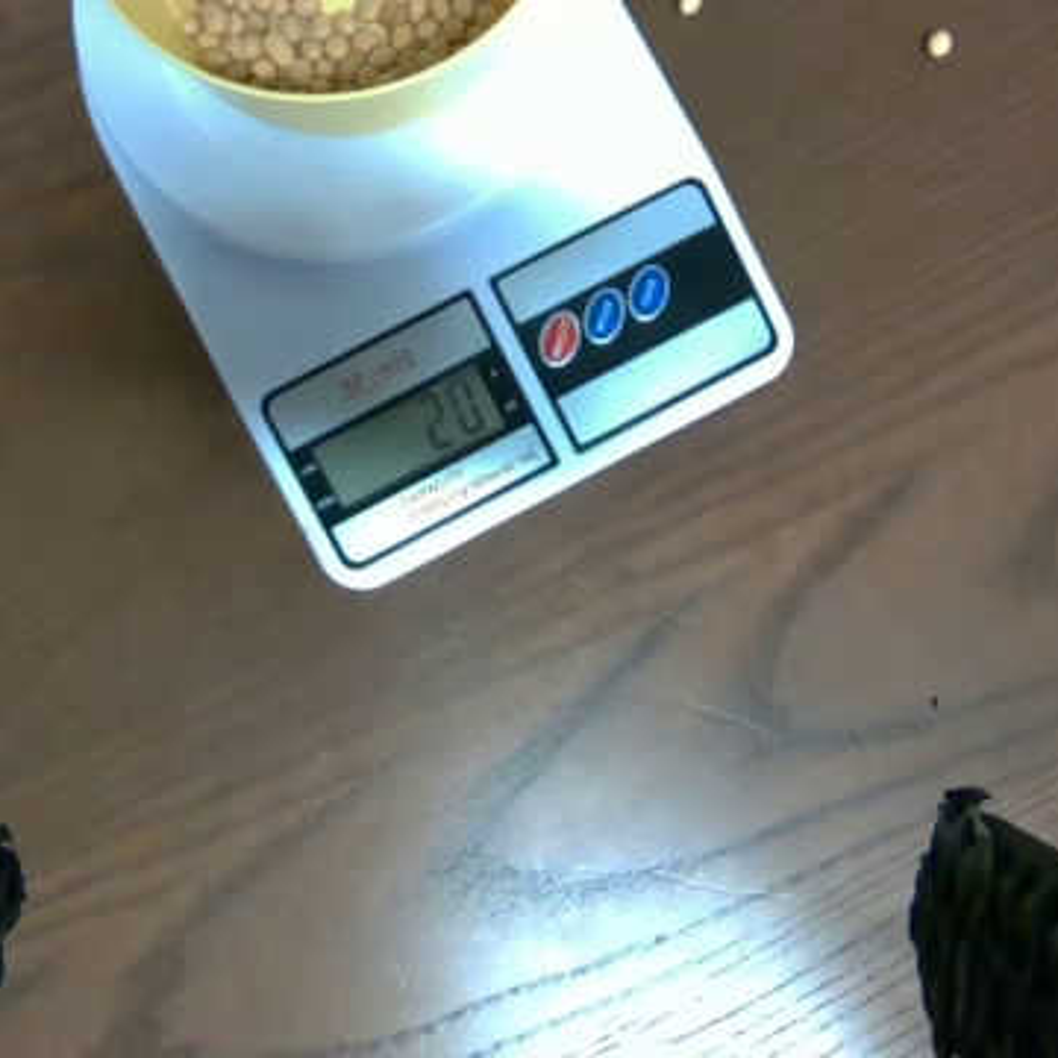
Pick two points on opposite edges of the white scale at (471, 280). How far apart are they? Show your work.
Real size ≈ 15.0 cm
Edge pixels: (188, 313), (658, 71)
Apparent size = √((658 - 188)² + (313 - 71)²) = 529 px
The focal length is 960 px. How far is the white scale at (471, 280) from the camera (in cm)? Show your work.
Distance from the camera = focal length · real size / apparent size = 960 · 15.0 / 529 = 27.2 cm
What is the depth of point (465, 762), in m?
0.28
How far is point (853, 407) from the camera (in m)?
0.29
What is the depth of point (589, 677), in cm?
28.4
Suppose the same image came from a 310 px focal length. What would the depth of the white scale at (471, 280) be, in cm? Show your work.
Distance from the camera = focal length · real size / apparent size = 310 · 15.0 / 529 = 8.8 cm
